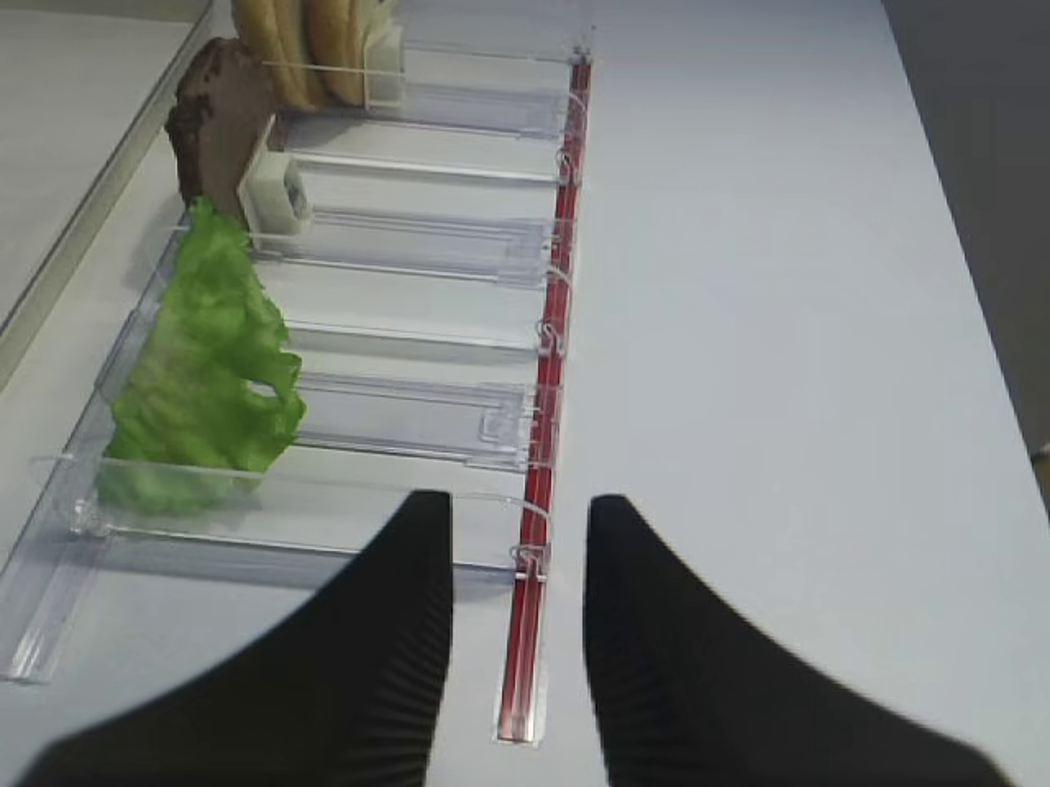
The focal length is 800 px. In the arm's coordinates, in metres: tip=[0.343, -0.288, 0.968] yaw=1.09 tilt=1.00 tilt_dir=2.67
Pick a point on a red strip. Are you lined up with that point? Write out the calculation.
Red strip: pixel (548, 394)
Where the gripper would land if it went straight down: (536, 754)
Offset right in the image: about 0.006 m
Offset up in the image: about 0.142 m
Image right, in the arm's axes = (cos(yaw), sin(yaw)) = (cos(1.09), sin(1.09)) = (0.462, 0.887)
Image up, in the arm's axes = (-sin(yaw), cos(yaw)) = (-0.887, 0.462)
Move = offset right * image right + offset up * image up = 0.006 * (0.462, 0.887) + 0.142 * (-0.887, 0.462) = (-0.123, 0.071) m
New position = tip + move = (0.343, -0.288) + (-0.123, 0.071) = (0.220, -0.217) m
Distance to move = sqrt((-0.123)^2 + 0.071^2) = 0.142 m
Lined up (within 0.02 m)? 0.142 >= 0.02, so no
